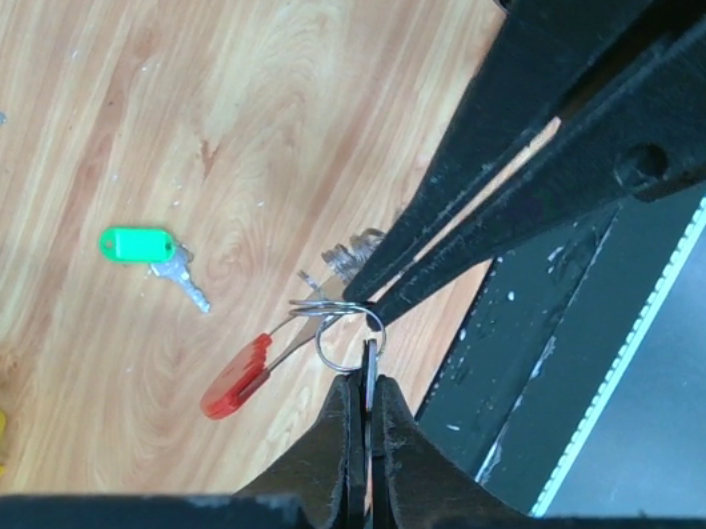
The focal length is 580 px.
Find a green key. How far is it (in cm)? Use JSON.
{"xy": [128, 244], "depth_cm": 36.8}
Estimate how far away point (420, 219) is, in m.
0.130
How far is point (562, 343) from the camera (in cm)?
42.4
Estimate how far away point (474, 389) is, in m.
0.426
